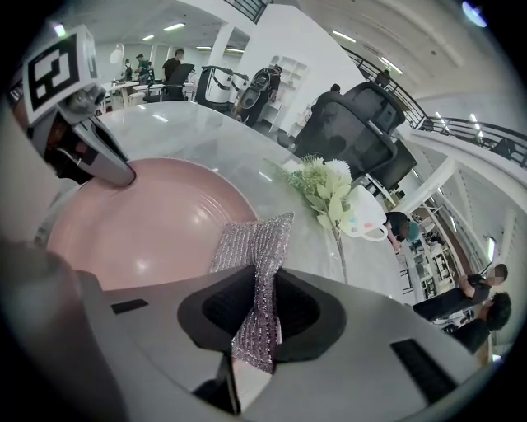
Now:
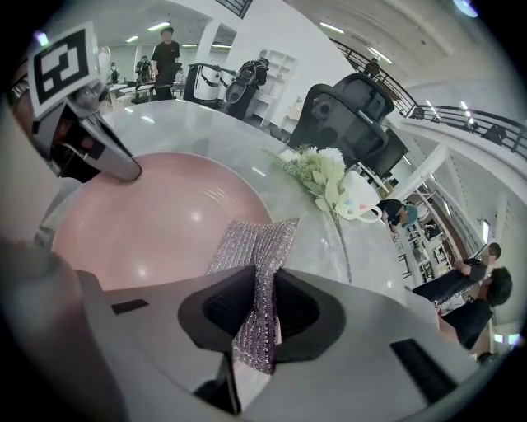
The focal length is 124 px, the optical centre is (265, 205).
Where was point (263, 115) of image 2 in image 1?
[272, 121]
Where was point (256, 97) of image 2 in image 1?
[268, 103]
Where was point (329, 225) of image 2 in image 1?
[330, 243]
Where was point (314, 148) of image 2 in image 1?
[320, 159]
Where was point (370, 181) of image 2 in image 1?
[376, 194]
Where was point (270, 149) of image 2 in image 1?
[273, 159]
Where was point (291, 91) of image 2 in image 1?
[302, 98]
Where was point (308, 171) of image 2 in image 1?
[312, 183]
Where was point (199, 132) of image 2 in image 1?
[203, 136]
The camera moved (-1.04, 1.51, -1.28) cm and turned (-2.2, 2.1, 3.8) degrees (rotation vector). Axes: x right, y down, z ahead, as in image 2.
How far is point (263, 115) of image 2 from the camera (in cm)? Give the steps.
Same point in image 1: (272, 121)
Lens distortion: too large to triangulate
Estimated depth ≈ 279.7 cm
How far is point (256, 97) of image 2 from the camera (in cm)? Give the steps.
Same point in image 1: (268, 103)
Lens distortion: too large to triangulate
Estimated depth ≈ 250.2 cm
